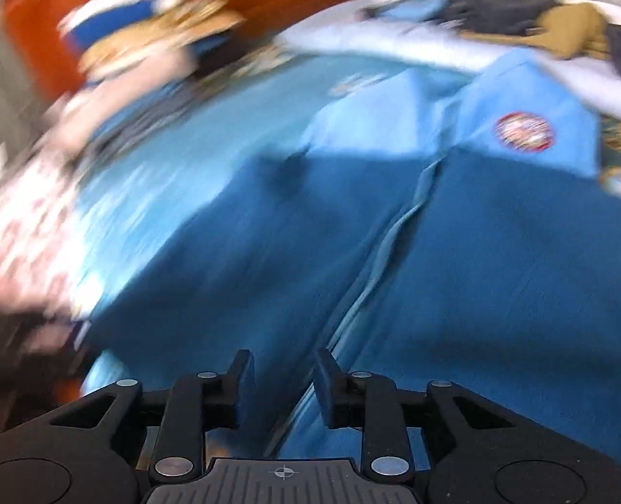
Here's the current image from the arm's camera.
which is deeper pixel 474,90 or pixel 478,435
Answer: Pixel 474,90
How far away does pixel 359,10 sit from the point where this was shot?
Answer: 720 mm
Farther one, pixel 559,269 or pixel 416,47?
Answer: Pixel 416,47
What's the distance to pixel 81,165 from the camera position?
Answer: 733 mm
Need depth of pixel 205,238 from the camera.
Answer: 301 mm
